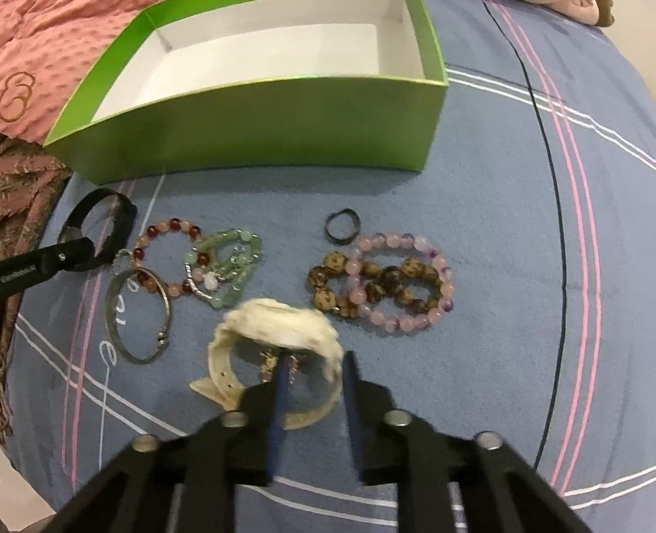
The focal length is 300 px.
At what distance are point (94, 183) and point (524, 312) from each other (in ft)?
1.127

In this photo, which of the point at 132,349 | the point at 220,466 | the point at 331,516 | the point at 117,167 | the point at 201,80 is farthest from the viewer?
the point at 201,80

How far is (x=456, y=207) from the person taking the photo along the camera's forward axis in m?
0.170

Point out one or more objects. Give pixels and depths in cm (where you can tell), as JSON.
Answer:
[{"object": "white watch", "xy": [272, 323], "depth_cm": 12.4}, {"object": "silver bangle", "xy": [111, 303]}, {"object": "black ring", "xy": [330, 225]}, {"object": "red-pink bead bracelet", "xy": [174, 223]}, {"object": "green bead bracelet", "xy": [229, 265]}, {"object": "empty green box", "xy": [272, 128], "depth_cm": 15.2}]

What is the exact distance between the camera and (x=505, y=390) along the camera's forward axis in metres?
0.136

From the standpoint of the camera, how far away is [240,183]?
189 millimetres

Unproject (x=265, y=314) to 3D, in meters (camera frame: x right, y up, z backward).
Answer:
(-0.027, -0.020, -0.126)

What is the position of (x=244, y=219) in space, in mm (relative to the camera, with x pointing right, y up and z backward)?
(-51, 29, -181)

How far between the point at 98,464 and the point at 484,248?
309 mm

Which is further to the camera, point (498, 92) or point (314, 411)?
point (498, 92)

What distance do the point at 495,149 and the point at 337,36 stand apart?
18.0 cm

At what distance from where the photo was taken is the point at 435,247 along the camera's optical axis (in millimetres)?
162

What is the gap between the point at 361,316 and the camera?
0.489ft

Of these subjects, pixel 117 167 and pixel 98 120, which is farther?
pixel 117 167

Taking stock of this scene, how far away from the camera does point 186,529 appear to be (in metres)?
0.036

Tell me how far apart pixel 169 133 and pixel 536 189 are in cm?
24.1

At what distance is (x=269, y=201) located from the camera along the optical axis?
0.182 meters

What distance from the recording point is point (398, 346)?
0.150m
